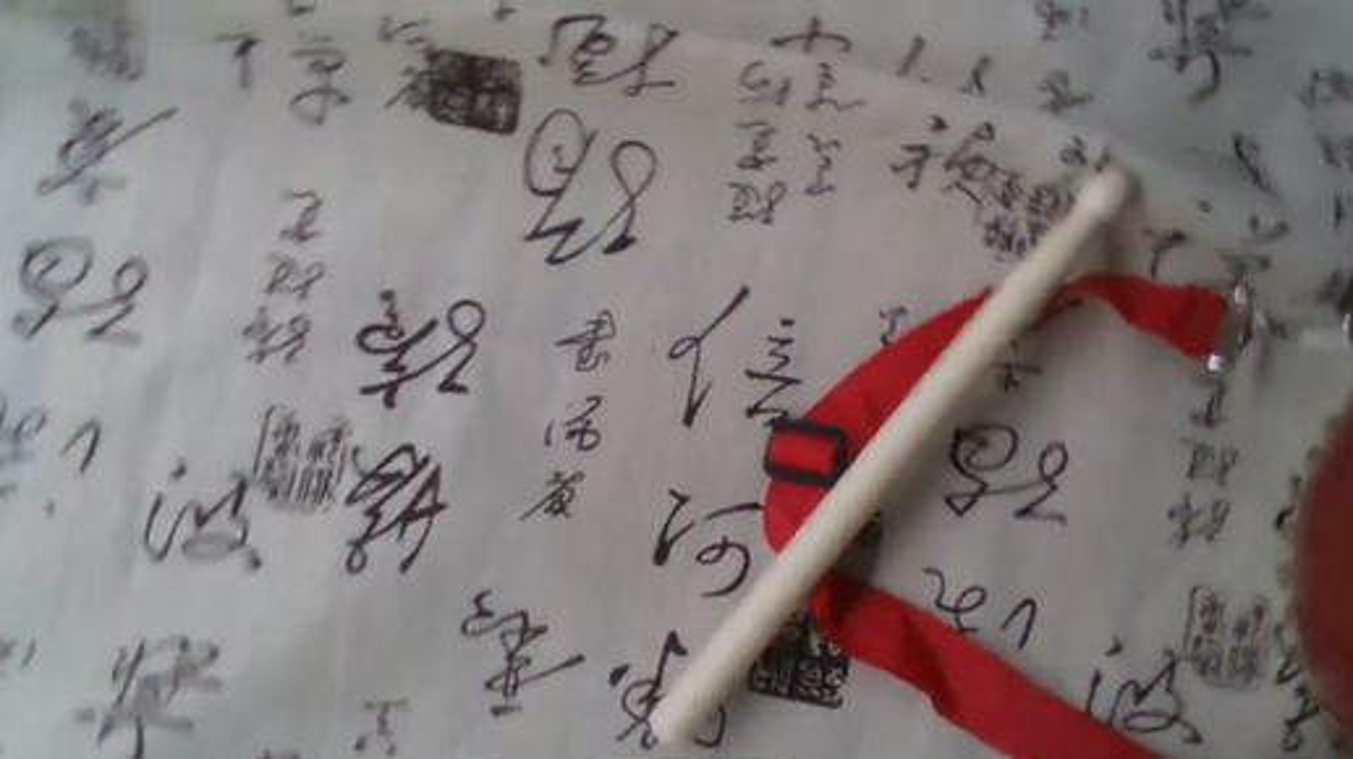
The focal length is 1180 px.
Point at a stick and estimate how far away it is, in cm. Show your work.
Position in the image: (1011, 310)
Edge pixels: (660, 736), (1121, 173)
Span in pixels = √((1121 − 660)² + (736 − 173)²) = 728 px
Real span ≈ 22.6 cm
Distance from the camera = focal length × real span ÷ span in pixels = 1180 × 22.6 ÷ 728 = 36.6 cm
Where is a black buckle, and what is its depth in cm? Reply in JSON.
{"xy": [791, 427], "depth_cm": 37.9}
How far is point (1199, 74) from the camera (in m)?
0.406
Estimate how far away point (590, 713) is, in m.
0.374
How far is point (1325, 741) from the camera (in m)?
0.385
